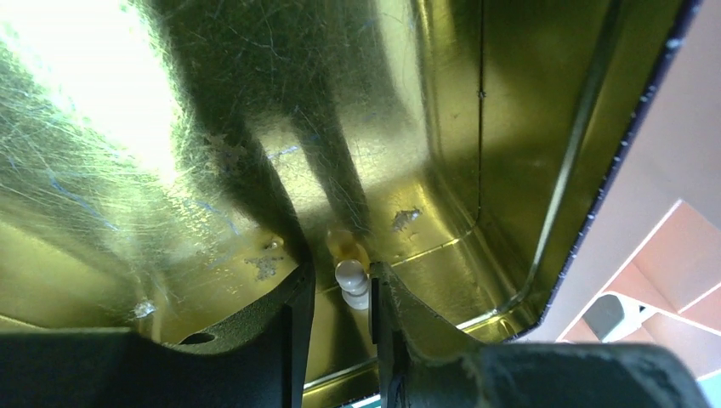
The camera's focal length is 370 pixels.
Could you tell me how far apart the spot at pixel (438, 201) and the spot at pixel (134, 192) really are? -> 10.1 centimeters.
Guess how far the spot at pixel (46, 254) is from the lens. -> 10.7 centimeters.
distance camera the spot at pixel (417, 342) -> 7.3 centimeters.
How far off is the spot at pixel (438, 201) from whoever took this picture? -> 14.2 centimeters.
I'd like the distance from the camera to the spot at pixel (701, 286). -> 15.7 centimeters.
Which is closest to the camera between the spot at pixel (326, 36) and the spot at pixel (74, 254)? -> The spot at pixel (326, 36).
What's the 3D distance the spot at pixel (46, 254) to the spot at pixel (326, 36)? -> 10.4 centimeters.
